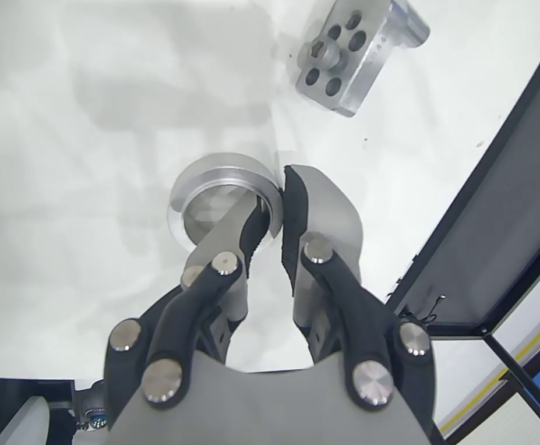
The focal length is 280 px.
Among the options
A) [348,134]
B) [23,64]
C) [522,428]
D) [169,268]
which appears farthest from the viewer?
[522,428]

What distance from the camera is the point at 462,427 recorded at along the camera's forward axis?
2.222 metres

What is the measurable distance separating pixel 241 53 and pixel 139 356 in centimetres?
9.6

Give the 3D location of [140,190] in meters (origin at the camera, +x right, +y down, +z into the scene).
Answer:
(-0.054, -0.013, 0.115)

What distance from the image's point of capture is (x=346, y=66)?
0.267 feet

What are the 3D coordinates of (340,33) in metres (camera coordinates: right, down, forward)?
(0.023, -0.063, 0.083)

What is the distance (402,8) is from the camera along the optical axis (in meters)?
0.074

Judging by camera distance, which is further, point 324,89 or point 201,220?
point 201,220

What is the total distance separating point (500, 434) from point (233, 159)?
3.071 meters

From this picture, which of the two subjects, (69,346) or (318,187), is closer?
(318,187)

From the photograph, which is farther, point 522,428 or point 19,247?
point 522,428

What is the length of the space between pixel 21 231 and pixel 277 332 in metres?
0.153

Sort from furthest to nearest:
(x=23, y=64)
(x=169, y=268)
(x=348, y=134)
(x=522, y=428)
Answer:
(x=522, y=428)
(x=169, y=268)
(x=348, y=134)
(x=23, y=64)

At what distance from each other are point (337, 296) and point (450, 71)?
11.3 cm

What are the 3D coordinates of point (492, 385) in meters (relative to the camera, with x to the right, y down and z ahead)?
(1.715, 1.276, 2.083)

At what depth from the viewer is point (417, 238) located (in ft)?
0.565

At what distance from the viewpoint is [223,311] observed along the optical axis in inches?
3.32

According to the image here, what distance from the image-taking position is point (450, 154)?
0.138 m

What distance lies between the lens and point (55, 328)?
5.99 inches

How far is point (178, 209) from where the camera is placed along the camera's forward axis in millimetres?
118

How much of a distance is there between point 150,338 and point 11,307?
0.116m

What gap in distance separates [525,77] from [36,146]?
0.222 m

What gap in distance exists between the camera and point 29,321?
145 mm
